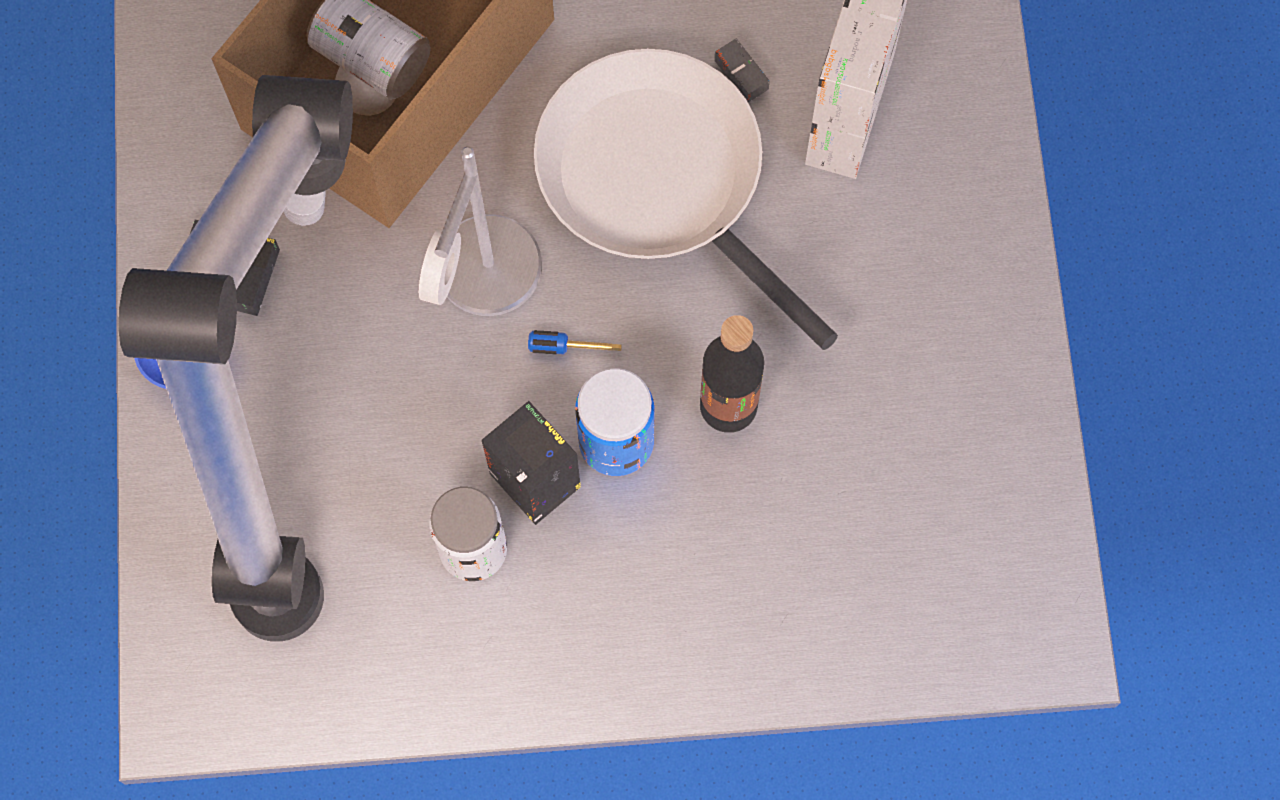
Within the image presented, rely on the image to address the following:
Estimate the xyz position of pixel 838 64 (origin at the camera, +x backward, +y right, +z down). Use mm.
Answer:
(-2178, 195, -329)

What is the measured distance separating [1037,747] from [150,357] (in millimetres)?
1683

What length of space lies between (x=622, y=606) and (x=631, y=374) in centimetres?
24.1

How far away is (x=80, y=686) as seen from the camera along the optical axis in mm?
3056

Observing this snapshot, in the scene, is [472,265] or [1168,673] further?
[1168,673]

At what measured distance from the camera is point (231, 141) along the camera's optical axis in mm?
2385

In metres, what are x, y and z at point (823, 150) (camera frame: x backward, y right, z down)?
(-2.326, 0.192, -0.261)

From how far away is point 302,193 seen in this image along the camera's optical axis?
81.64 inches

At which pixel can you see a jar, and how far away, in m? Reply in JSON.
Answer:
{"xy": [468, 533], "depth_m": 2.121}

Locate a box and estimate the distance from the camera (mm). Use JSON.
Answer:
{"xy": [853, 83], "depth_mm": 2171}

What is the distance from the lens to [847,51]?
2182mm

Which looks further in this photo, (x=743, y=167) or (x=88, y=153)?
(x=88, y=153)

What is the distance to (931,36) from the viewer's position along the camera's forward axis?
2.420m

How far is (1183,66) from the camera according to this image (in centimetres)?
333.5

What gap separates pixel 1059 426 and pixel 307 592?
2.569 ft

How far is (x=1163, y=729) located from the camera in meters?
3.032

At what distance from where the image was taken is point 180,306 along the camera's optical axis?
1.686 meters

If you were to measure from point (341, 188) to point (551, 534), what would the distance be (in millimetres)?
432

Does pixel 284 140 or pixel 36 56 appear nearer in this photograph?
pixel 284 140
